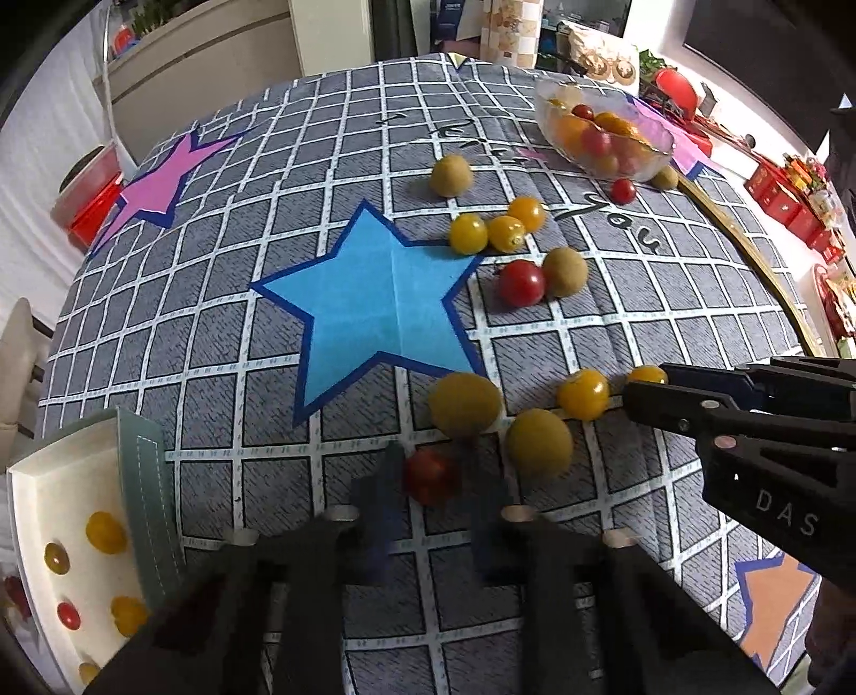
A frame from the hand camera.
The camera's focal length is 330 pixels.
The dull yellow-green round fruit at pixel (465, 404) — how wide is it in reality? In cm, please.

about 2.6cm

Who is nearer to the camera, the red cherry tomato at pixel (521, 278) or the dull yellow fruit at pixel (450, 175)?

the red cherry tomato

